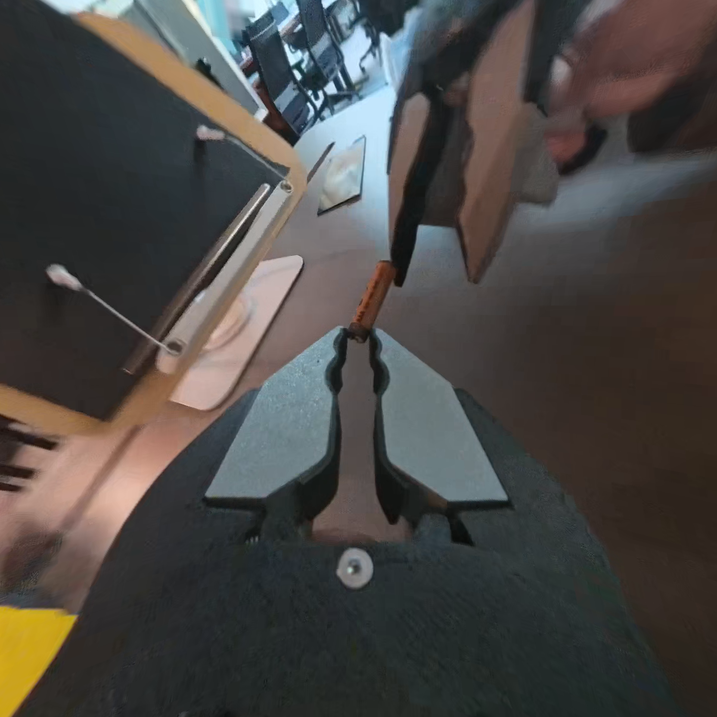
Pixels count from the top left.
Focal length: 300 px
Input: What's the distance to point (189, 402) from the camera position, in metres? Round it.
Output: 0.33m
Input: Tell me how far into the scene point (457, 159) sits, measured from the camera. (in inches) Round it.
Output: 7in
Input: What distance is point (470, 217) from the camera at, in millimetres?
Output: 125mm
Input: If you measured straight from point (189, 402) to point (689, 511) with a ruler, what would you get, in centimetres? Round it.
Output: 39cm
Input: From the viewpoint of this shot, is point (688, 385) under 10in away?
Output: Yep
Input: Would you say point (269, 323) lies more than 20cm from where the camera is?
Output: Yep
